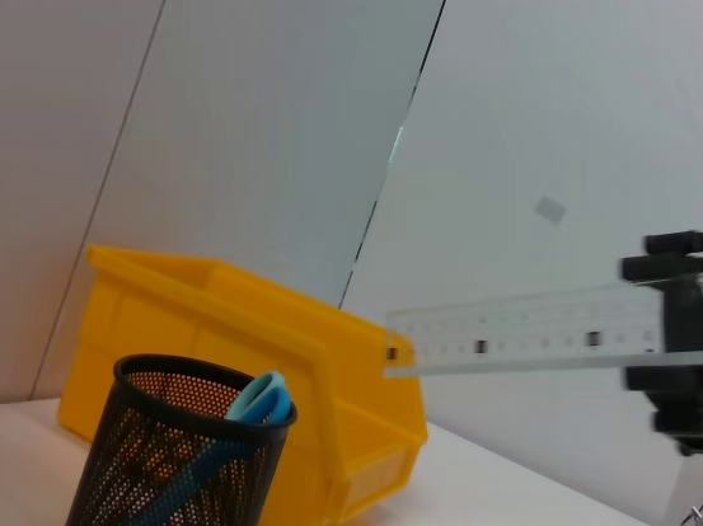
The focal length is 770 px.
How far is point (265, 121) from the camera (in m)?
0.678
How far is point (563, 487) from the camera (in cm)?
77.1
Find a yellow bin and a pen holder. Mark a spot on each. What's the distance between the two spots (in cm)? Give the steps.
Yellow bin: at (357, 437), depth ≈ 54.9 cm
Pen holder: at (168, 463), depth ≈ 31.1 cm
Difference in the image plane ≈ 8.4 cm
Depth difference = 54.9 − 31.1 = 23.8 cm
Distance = √(difference in the image plane² + depth difference²) = √(8.4² + 23.8²) = 25.2 cm
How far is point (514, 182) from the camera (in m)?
0.854
